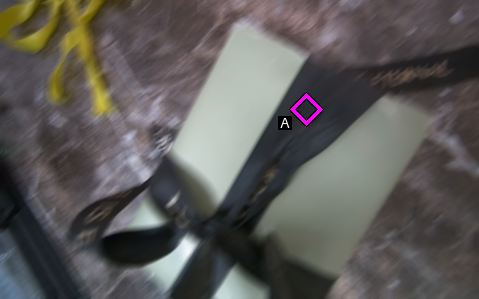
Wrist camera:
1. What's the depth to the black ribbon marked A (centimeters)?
9.7cm
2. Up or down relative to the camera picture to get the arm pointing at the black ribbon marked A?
Up
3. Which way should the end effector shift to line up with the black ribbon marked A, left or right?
Right
